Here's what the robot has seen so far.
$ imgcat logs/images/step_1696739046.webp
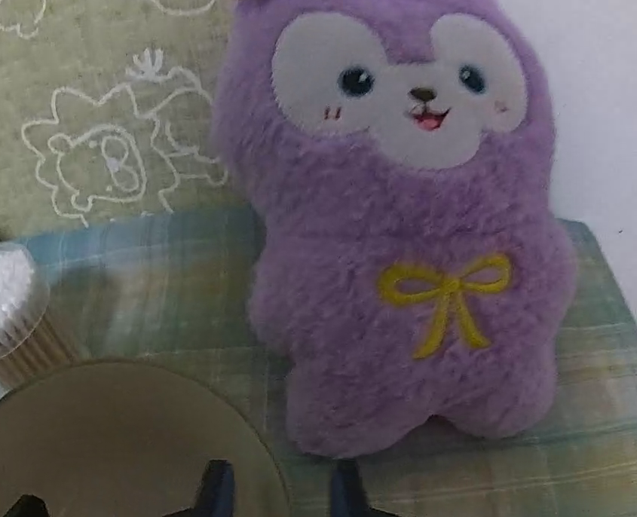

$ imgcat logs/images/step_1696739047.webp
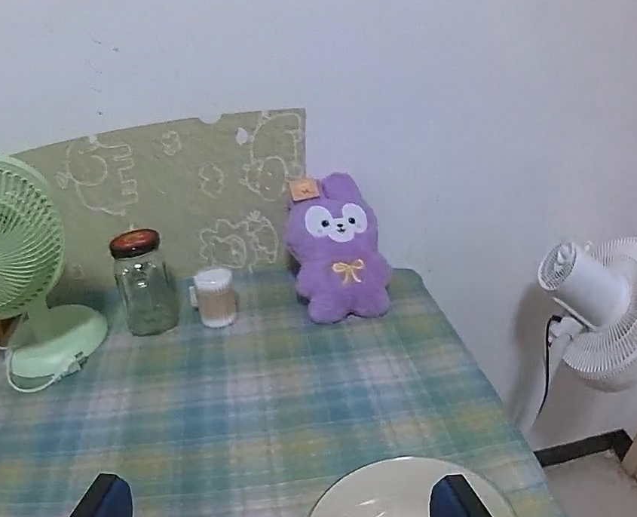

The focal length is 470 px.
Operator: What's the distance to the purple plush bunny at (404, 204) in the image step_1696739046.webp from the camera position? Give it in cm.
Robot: 14.0
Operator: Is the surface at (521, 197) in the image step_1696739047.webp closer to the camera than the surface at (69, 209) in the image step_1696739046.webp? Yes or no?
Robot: No.
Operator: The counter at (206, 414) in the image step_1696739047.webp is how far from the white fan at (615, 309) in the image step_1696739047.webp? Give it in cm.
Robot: 67.1
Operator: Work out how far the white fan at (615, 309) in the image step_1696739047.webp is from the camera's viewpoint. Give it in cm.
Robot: 67.8
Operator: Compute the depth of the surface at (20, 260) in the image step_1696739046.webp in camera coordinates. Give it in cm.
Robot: 17.7
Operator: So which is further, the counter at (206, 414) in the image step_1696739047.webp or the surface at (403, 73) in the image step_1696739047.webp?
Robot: surface at (403, 73) in the image step_1696739047.webp
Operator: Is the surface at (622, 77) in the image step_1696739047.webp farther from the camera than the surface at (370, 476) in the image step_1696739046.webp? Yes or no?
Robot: Yes.
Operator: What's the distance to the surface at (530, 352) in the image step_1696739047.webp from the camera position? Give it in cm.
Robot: 97.4
